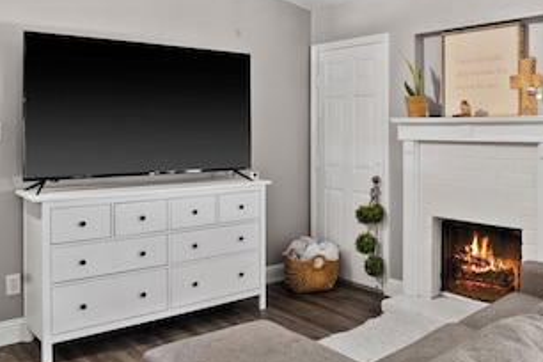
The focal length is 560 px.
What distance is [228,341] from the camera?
2.27m

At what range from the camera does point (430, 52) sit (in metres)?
3.98

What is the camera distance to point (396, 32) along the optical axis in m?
4.12

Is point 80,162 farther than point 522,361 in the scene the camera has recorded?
Yes

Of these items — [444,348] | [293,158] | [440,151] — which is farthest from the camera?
[293,158]

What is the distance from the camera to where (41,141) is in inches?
137

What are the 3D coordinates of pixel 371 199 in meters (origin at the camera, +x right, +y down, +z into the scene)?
(0.80, 0.14, 4.37)

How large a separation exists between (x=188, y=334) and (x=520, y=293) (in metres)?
2.06

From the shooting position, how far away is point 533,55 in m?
3.32

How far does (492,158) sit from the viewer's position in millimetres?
3468

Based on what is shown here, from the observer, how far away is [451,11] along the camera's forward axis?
12.2 feet

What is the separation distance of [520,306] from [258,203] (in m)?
2.02

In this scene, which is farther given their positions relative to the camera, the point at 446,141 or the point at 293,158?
the point at 293,158

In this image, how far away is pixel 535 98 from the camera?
3227mm

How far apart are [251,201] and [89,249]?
1.10 metres

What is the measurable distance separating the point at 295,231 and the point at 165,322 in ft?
4.67

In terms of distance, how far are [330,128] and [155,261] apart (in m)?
1.89

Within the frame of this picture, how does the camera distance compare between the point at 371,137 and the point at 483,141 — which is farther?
the point at 371,137

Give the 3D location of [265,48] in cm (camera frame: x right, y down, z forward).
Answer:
(-3, -108, 460)

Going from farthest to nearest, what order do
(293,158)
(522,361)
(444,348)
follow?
(293,158)
(444,348)
(522,361)

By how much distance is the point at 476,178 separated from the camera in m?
3.58

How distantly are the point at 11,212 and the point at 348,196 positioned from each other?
7.76ft

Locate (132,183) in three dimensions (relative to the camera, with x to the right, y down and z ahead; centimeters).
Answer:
(-91, 1, 395)
